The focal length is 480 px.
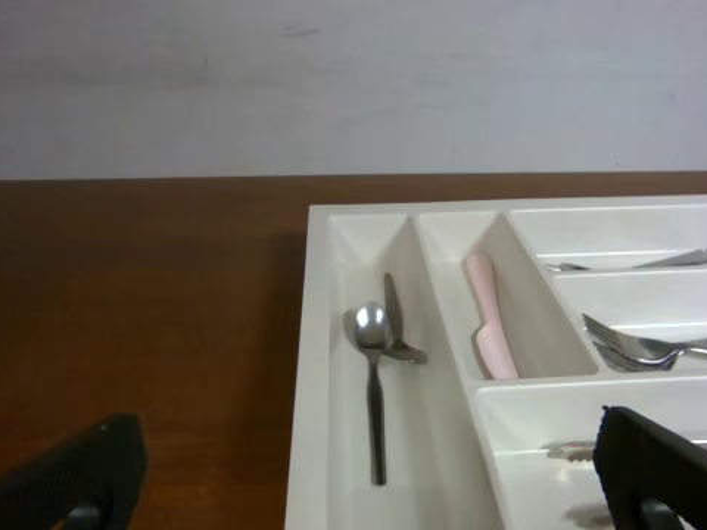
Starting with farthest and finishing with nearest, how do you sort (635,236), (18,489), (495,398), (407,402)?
1. (635,236)
2. (407,402)
3. (495,398)
4. (18,489)

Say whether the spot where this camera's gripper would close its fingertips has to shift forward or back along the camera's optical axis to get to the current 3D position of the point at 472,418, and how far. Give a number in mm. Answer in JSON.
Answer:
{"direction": "forward", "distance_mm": 151}

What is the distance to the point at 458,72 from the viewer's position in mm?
553

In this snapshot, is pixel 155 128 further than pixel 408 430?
Yes

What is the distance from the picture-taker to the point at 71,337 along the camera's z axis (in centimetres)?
36.8

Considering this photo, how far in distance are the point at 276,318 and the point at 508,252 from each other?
0.200 metres

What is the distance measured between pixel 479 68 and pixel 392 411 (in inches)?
16.70

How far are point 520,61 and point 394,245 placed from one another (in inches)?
11.55

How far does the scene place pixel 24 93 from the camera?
561 millimetres

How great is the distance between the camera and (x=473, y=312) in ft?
1.250

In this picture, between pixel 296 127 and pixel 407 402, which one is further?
pixel 296 127

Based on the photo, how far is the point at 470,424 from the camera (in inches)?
9.80

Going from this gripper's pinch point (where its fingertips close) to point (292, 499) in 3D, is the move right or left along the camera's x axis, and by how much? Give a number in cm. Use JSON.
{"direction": "left", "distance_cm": 2.9}

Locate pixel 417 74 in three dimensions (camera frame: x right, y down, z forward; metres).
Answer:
(0.075, -0.222, 0.553)

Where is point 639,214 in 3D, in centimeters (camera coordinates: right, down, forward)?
(26.3, -4.7, 42.6)

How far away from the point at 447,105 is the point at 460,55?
0.188 ft

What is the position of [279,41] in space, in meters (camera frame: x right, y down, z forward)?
(-0.082, -0.248, 0.535)

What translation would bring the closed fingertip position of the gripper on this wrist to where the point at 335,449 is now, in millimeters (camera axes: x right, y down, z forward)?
(-13, 65, 161)

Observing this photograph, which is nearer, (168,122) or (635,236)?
(635,236)

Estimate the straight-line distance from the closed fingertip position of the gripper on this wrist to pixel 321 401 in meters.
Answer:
0.162

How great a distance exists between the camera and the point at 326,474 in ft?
0.707

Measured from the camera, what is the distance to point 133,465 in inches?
3.70

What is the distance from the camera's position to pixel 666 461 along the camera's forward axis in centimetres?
7.2

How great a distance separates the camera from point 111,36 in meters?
0.531

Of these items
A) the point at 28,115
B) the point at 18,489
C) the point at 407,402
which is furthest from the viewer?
the point at 28,115

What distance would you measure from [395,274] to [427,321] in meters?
0.086

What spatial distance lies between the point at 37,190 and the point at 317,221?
39.6 centimetres
